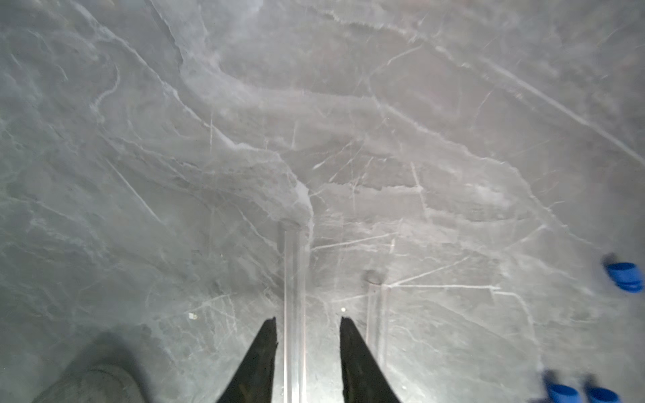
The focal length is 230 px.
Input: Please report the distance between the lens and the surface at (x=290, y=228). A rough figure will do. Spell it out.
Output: eighteen centimetres
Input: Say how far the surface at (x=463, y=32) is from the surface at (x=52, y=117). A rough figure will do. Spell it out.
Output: thirty-eight centimetres
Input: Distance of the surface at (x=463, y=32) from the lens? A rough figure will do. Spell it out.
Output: twenty-four centimetres
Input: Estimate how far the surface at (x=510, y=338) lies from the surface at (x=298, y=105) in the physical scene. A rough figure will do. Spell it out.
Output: twenty-five centimetres
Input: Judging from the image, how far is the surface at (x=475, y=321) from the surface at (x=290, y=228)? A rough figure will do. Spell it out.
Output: sixteen centimetres
